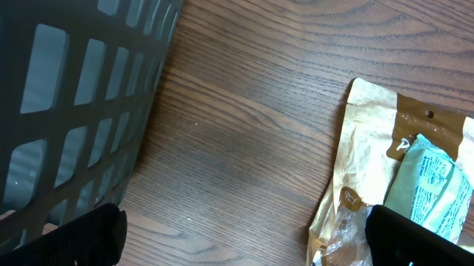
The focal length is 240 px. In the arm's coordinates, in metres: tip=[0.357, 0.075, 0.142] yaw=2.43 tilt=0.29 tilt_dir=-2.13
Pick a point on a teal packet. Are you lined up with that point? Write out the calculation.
Teal packet: at (430, 193)
Going straight down, the gripper lands at: (243, 143)
Error right in the picture ≈ 0.152 m
Error up in the picture ≈ -0.028 m
Picture right, in the arm's axes = (cos(yaw), sin(yaw)) = (cos(2.43), sin(2.43)) = (-0.757, 0.653)
Picture up, in the arm's axes = (-sin(yaw), cos(yaw)) = (-0.653, -0.757)
Move = error right × picture right + error up × picture up = 0.152 × (-0.757, 0.653) + (-0.028) × (-0.653, -0.757) = (-0.097, 0.120) m
Target = tip + move = (0.357, 0.075) + (-0.097, 0.120) = (0.260, 0.195) m
Length of the move = √((-0.097)² + 0.120²) = 0.154 m
Lined up (within 0.02 m)? 0.154 ≥ 0.02, so no
